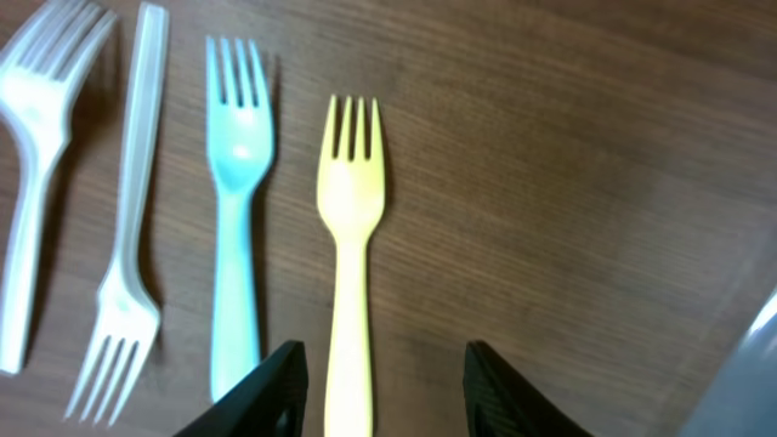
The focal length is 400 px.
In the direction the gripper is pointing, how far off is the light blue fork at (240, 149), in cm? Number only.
7.8
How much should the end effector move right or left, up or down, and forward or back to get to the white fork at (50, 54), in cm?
left: 12.1; up: 6.4; forward: 8.0
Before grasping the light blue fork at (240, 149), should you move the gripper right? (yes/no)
no
